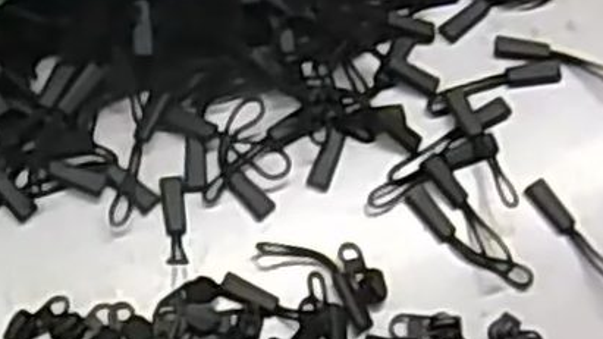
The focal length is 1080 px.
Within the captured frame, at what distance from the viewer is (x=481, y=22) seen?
0.479 m

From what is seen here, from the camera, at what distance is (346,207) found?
0.442 m

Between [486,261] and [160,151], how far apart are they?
138 mm

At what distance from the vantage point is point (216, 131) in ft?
1.457

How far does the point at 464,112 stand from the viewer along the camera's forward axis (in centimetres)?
45.4

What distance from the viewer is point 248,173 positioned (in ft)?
1.447

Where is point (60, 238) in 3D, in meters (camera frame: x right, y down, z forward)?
(-0.096, 0.027, 0.427)

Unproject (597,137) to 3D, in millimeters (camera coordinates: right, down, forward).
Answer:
(125, -13, 460)

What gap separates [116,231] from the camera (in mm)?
429

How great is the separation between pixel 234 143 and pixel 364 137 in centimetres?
5.5

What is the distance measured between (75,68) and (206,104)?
0.183 ft

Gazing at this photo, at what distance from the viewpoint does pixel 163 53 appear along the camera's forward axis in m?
0.445

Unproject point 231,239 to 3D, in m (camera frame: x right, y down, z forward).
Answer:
(-0.028, 0.028, 0.432)

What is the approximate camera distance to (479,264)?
43.0cm

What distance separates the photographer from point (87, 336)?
40.9 cm

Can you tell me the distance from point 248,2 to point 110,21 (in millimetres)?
57
